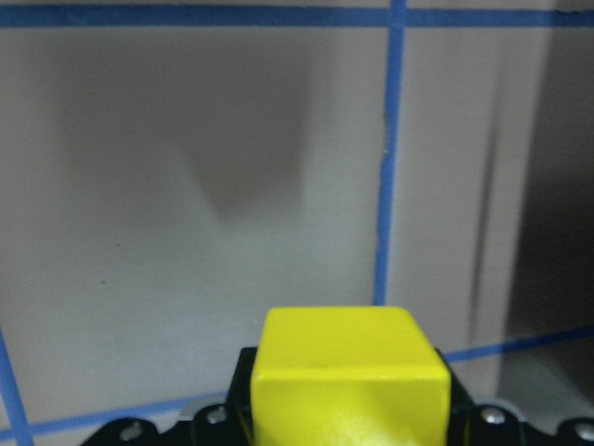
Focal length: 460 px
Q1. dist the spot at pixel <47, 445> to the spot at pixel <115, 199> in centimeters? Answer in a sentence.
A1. Going straight from the spot at pixel <47, 445> to the spot at pixel <115, 199> covers 17.7 centimetres.

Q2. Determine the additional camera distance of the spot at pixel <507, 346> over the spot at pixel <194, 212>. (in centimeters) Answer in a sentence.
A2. The spot at pixel <507, 346> is farther from the camera than the spot at pixel <194, 212> by 8.7 centimetres.

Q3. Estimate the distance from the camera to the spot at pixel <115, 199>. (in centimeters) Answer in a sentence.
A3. The distance between the camera and the spot at pixel <115, 199> comes out to 26.2 centimetres.

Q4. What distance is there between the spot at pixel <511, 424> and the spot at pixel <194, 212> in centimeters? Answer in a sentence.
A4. Measured point to point, the spot at pixel <511, 424> and the spot at pixel <194, 212> are 21.3 centimetres apart.

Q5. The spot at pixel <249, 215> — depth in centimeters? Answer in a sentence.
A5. From where the picture was taken, the spot at pixel <249, 215> is about 28.4 centimetres away.

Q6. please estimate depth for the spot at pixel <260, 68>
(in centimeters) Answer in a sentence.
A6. The depth of the spot at pixel <260, 68> is 25.7 centimetres.

